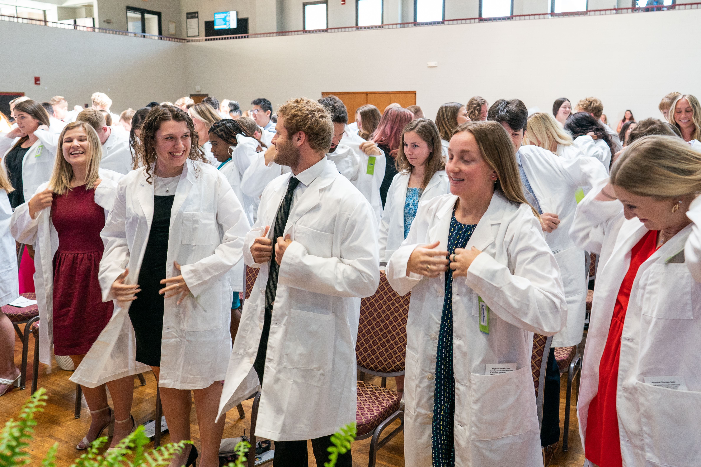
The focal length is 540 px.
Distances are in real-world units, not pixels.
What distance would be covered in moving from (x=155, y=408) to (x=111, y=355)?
95 cm

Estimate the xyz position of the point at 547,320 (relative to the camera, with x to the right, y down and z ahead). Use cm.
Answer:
(57, 25, 157)

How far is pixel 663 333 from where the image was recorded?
146 centimetres

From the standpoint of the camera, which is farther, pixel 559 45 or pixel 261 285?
pixel 559 45

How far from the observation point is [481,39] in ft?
39.0

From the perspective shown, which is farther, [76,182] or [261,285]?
[76,182]

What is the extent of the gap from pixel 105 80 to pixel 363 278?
47.5 ft

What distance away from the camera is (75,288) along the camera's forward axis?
9.42ft

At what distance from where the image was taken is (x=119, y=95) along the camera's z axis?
14.5 m

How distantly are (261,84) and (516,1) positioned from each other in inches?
272

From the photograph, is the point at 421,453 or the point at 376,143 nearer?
the point at 421,453

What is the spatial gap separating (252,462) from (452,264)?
1298 mm

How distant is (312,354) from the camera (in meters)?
1.95

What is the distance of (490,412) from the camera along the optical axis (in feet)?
5.35

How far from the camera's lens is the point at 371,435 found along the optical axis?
219 cm

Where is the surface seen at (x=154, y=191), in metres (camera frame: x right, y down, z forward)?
(-0.88, -0.19, 2.43)

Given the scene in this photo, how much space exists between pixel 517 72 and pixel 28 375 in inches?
421

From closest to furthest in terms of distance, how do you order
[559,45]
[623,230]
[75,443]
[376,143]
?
[623,230]
[75,443]
[376,143]
[559,45]

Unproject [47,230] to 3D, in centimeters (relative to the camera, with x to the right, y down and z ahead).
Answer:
(-162, -2, 287)

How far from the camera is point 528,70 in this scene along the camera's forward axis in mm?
11430

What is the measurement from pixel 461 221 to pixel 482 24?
1129cm

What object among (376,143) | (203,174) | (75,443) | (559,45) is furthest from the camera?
(559,45)

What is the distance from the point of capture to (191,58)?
16094mm
